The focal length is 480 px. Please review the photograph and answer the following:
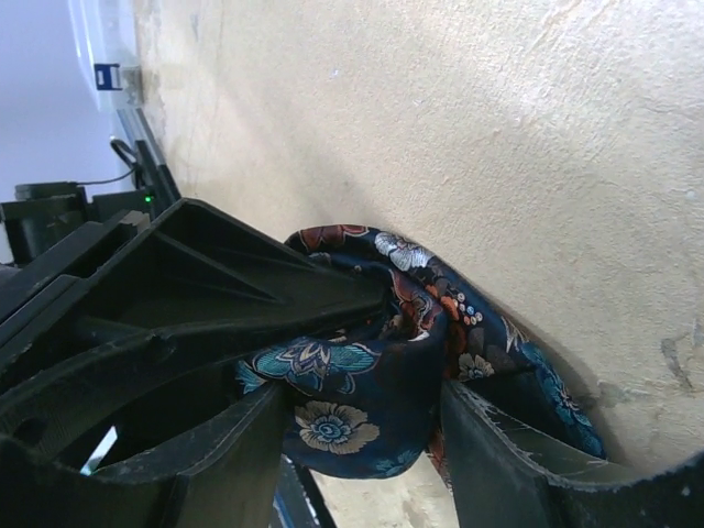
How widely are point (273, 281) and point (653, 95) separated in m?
0.121

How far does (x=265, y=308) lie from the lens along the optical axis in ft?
0.506

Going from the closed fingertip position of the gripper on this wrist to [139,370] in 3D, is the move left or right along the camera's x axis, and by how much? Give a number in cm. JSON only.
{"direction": "left", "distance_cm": 5.8}

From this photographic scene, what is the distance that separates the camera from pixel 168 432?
161 mm

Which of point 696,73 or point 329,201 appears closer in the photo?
point 696,73

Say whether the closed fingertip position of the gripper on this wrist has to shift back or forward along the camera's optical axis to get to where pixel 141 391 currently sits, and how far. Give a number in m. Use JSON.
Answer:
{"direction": "back", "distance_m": 0.020}

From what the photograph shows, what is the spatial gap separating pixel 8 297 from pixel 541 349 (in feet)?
0.471

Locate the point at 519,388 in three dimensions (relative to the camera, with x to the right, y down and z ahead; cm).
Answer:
(4.6, 3.4, 12.9)

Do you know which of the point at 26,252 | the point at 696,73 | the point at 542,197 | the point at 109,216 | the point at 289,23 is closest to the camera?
the point at 696,73

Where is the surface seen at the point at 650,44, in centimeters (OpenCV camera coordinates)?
(5.9, -4.3, 9.2)

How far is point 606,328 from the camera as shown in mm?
112

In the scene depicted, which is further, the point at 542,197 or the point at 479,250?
the point at 479,250

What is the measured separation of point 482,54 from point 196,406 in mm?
145

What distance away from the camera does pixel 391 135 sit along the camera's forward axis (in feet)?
0.553

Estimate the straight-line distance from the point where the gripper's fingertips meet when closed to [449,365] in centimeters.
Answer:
2.8

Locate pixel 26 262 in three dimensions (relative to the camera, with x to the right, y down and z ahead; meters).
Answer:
(-0.291, -0.001, 0.435)

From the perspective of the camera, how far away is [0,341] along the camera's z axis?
0.111 m

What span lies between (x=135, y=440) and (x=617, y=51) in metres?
0.175

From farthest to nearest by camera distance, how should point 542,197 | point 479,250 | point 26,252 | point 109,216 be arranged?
point 109,216
point 26,252
point 479,250
point 542,197

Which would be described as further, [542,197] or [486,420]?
[542,197]

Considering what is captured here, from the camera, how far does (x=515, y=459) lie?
7.7 cm

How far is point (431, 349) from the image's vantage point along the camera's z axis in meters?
0.141

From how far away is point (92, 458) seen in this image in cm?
15.3

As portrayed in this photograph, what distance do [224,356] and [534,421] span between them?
0.089 m

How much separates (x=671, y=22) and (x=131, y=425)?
183mm

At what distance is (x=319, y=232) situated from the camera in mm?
190

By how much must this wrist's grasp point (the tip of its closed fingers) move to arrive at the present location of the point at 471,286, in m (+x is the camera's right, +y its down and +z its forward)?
(0.034, -0.031, 0.003)
